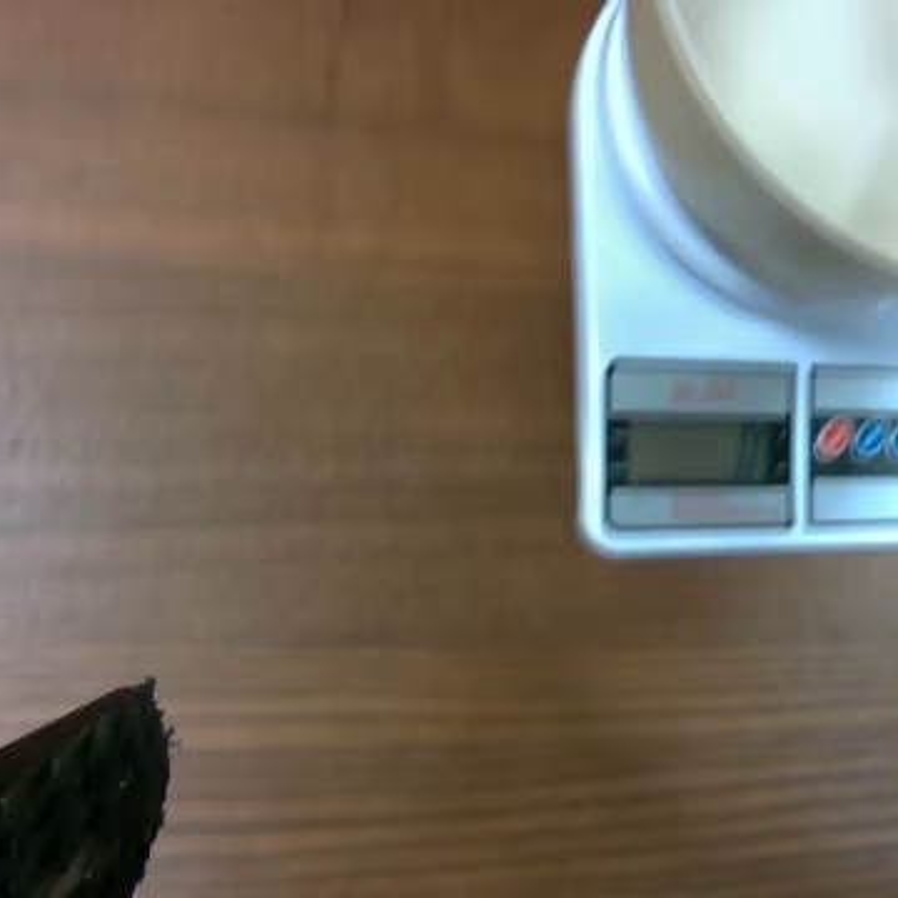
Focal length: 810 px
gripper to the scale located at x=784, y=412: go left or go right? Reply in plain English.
The scale is positioned to the gripper's right.

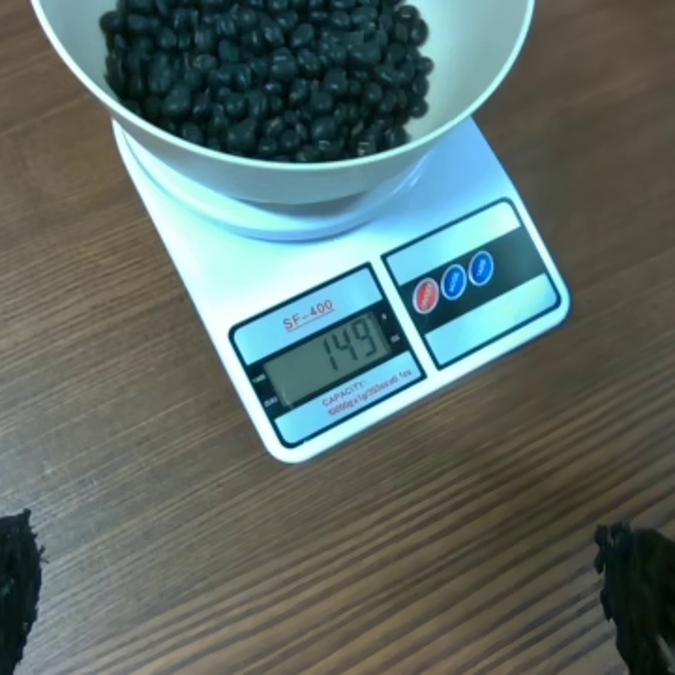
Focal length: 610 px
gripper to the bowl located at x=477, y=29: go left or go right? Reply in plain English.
The bowl is positioned to the gripper's right.

